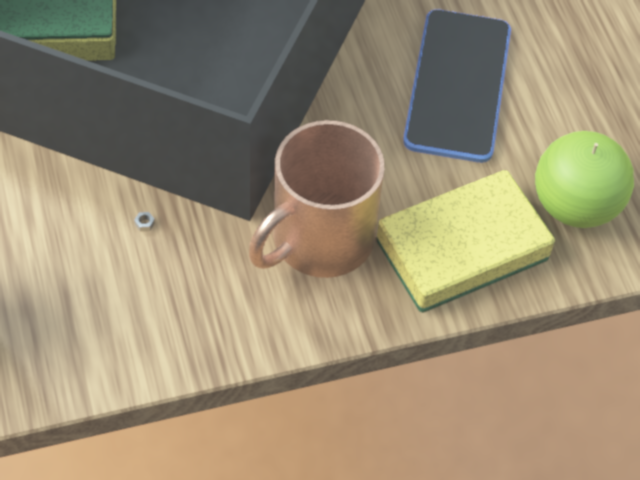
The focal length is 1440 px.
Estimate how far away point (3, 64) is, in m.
1.040
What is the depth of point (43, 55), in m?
1.011
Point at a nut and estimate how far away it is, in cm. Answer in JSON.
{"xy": [144, 217], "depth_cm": 107.6}
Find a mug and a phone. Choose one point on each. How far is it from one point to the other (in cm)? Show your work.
Mug: at (324, 179), depth ≈ 107.8 cm
Phone: at (458, 86), depth ≈ 115.0 cm
Difference in the image plane ≈ 13.2 cm
Depth difference = 115.0 − 107.8 = 7.2 cm
Total distance = √(difference in the image plane² + depth difference²) = √(13.2² + 7.2²) = 15.0 cm
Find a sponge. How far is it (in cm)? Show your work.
Pixel: (464, 240)
Edge pixels: (393, 269), (534, 210)
Span in pixels = √((534 − 393)² + (269 − 210)²) = 153 px
Physical span ≈ 11.3 cm
Distance from the camera = focal length × physical span / span in pixels = 1440 × 11.3 / 153 = 106.4 cm
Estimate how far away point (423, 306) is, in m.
1.035
